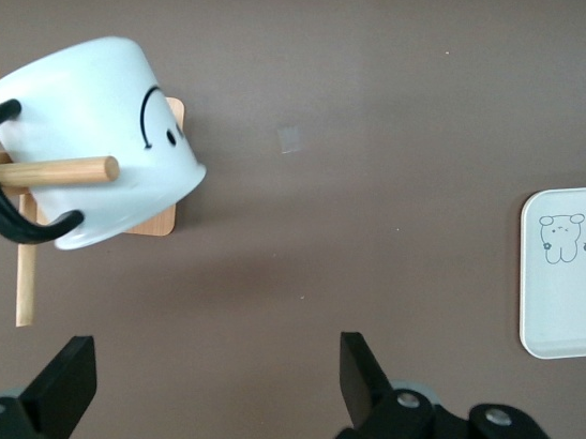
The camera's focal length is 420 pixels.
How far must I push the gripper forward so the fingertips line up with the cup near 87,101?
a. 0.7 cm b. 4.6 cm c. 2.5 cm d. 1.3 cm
b

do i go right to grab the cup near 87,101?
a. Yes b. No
b

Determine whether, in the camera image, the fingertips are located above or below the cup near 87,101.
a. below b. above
a

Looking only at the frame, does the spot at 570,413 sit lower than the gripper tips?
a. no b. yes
b

